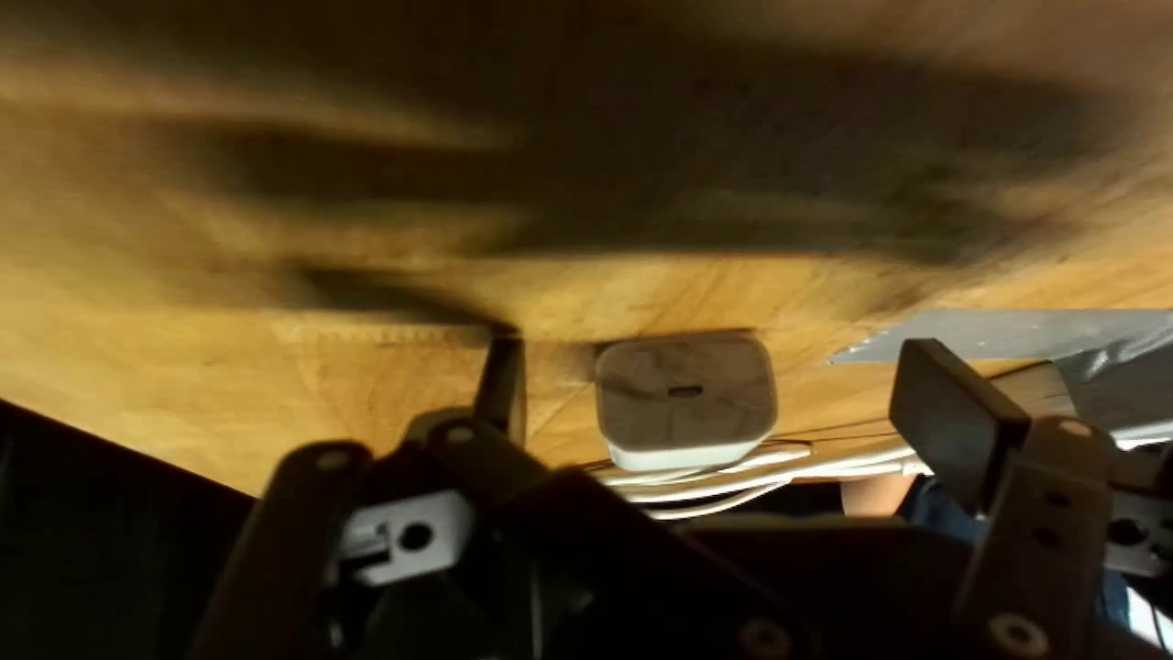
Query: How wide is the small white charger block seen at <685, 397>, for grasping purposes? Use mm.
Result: ~41 millimeters.
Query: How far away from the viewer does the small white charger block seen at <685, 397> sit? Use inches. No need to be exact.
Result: ~6 inches.
